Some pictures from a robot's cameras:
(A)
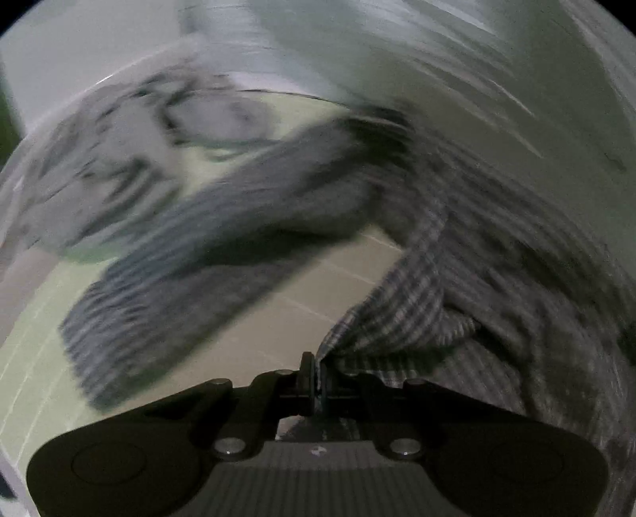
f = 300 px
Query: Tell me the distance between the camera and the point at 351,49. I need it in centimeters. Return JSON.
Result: {"answer_cm": 32.8}
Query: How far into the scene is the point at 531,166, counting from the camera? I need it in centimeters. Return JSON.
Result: {"answer_cm": 32.3}
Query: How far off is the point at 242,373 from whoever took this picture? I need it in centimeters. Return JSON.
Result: {"answer_cm": 19.0}
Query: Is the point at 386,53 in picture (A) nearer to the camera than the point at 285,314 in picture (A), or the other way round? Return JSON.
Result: {"answer": "point at 285,314 in picture (A)"}
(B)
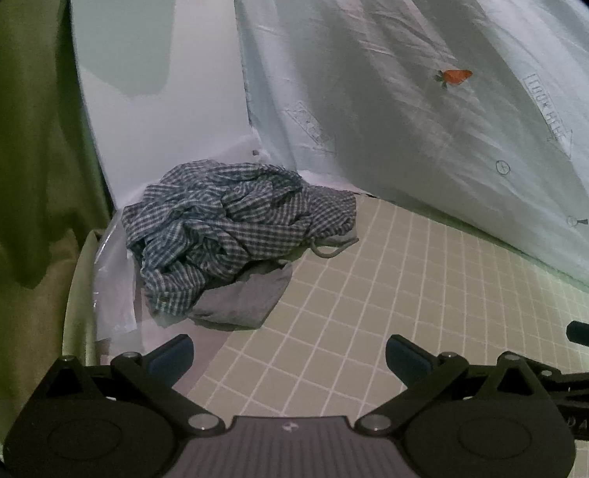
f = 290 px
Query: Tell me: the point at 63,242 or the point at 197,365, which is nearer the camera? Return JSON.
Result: {"answer": "point at 197,365"}
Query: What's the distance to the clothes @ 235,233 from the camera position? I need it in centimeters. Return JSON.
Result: {"answer_cm": 37.5}
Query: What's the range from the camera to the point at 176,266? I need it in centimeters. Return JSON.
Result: {"answer_cm": 35.1}
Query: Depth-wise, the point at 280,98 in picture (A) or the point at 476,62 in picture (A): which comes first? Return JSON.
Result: {"answer": "point at 476,62 in picture (A)"}
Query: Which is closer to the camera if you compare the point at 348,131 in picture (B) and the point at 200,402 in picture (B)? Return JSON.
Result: {"answer": "point at 200,402 in picture (B)"}
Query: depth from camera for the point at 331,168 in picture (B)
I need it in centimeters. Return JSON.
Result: {"answer_cm": 63.3}
